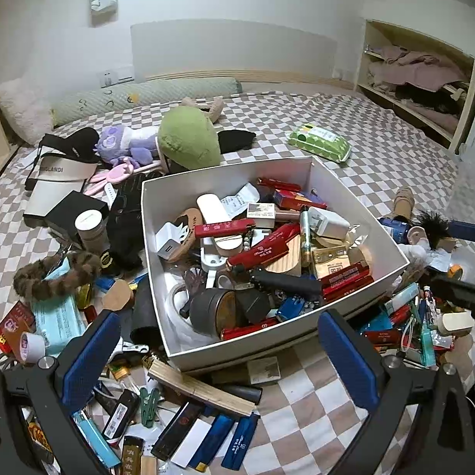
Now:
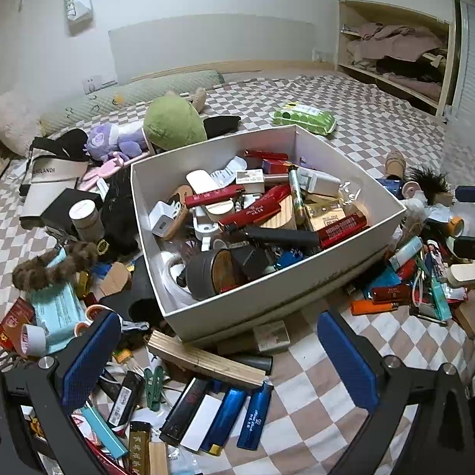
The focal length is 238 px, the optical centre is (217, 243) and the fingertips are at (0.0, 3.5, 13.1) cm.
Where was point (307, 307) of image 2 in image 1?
[301, 344]
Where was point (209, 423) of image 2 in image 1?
[198, 444]
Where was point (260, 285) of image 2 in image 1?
[261, 334]
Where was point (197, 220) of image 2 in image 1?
[204, 250]
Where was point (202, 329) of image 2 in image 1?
[200, 363]
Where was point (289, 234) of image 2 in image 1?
[294, 281]
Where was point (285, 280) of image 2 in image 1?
[283, 329]
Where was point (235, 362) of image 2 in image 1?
[228, 394]
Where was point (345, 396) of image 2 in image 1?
[324, 429]
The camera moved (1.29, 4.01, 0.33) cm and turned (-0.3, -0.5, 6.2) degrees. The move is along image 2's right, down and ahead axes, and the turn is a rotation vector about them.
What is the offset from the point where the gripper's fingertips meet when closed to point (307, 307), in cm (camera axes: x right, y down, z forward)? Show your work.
Same point in image 1: (301, 344)
Lens distortion: too large to triangulate
Estimated depth ≈ 28.7 cm
Right of the camera ≈ 11.8 cm
Down from the camera ≈ 8.3 cm
Offset = (right, down, depth) − fingertips = (11.8, 8.3, 28.7) − (0.0, 3.5, 13.1) = (11.8, 4.8, 15.6) cm
Would the fingertips close on that exact spot? no
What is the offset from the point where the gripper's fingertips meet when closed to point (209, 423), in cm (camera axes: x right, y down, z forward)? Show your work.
Same point in image 1: (198, 444)
Lens distortion: too large to triangulate
Estimated depth ≈ 19.2 cm
Right of the camera ≈ -0.8 cm
Down from the camera ≈ 18.4 cm
Offset = (right, down, depth) − fingertips = (-0.8, 18.4, 19.2) − (0.0, 3.5, 13.1) = (-0.8, 14.9, 6.1) cm
Would the fingertips close on that exact spot? no
